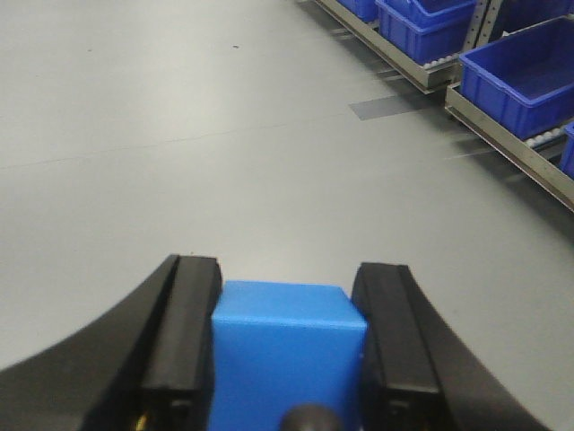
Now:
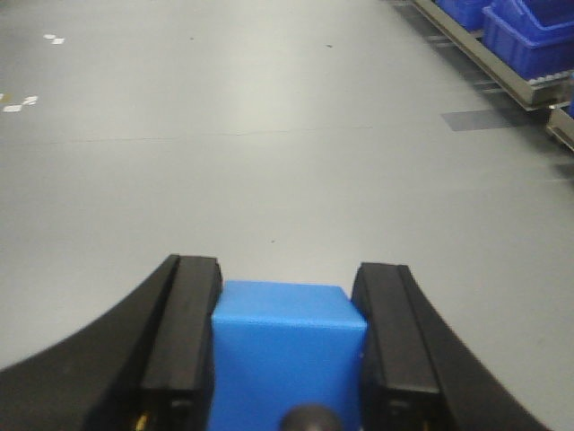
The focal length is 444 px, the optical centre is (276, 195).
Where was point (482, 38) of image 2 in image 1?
[379, 28]
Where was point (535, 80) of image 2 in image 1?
[429, 64]
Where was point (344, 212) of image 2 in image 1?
[266, 210]
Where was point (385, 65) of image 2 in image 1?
[293, 61]
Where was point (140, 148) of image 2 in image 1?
[44, 170]
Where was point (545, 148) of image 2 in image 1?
[445, 127]
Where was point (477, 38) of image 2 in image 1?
[374, 28]
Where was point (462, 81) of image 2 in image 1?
[366, 71]
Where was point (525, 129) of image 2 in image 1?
[426, 111]
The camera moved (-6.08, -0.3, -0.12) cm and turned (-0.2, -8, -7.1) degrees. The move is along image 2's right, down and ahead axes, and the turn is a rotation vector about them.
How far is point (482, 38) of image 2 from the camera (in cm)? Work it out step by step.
Same point in image 1: (379, 28)
Lens distortion: small
Without the rotation = (379, 28) rotated by (0.2, 8, 7.1) degrees = (468, 37)
Shift in x = 468 - 482 = -14 px
Pixels from centre = 468 - 276 = 192 px
Depth = (focal length × move right - pixels from centre × move ahead) / shift = (444 × (-6.08) - 192 × (-0.12)) / (-14) = (-2699.52 - (-23.04)) / (-14) = -2676.48 / (-14) = 191.2 cm
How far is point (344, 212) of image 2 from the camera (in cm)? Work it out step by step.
Same point in image 1: (266, 210)
Lens distortion: small
Without the rotation = (266, 210) rotated by (0.2, 8, 7.1) degrees = (326, 211)
Shift in x = 326 - 344 = -18 px
Pixels from centre = 326 - 276 = 50 px
Depth = (focal length × move right - pixels from centre × move ahead) / shift = (444 × (-6.08) - 50 × (-0.12)) / (-18) = (-2699.52 - (-6)) / (-18) = -2693.52 / (-18) = 149.6 cm
